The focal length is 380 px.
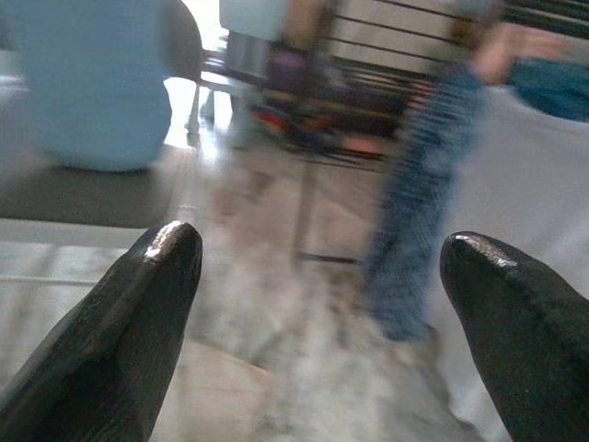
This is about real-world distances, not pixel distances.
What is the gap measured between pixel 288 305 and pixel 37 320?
62.6 cm

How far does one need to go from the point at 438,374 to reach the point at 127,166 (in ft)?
3.025

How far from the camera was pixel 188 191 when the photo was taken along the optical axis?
799 mm

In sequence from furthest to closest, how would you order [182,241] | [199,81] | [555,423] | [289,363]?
1. [289,363]
2. [199,81]
3. [182,241]
4. [555,423]

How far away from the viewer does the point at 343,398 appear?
895mm

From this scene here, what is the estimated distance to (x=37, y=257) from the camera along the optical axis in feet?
3.378

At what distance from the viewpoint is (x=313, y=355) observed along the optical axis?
3.165 feet

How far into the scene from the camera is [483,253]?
0.085 meters

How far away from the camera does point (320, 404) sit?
0.873 m

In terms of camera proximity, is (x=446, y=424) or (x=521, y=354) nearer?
(x=521, y=354)

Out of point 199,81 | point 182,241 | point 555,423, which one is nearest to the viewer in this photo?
point 555,423

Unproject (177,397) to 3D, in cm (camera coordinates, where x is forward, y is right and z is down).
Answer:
(82.8, -27.3, 39.4)

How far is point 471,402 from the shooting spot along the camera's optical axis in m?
0.867

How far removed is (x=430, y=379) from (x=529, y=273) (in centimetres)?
103.5

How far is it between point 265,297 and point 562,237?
734mm

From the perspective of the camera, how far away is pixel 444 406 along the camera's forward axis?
929 mm

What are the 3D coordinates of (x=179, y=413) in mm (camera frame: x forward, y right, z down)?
(803, -261, 418)

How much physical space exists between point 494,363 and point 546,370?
0.015m

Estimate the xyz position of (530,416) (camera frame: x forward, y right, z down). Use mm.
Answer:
(68, 42, 36)

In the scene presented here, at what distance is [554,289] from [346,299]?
1.098 metres

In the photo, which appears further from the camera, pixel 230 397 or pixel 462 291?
pixel 230 397

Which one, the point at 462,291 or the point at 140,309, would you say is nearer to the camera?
the point at 140,309

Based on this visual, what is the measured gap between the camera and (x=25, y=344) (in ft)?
2.771
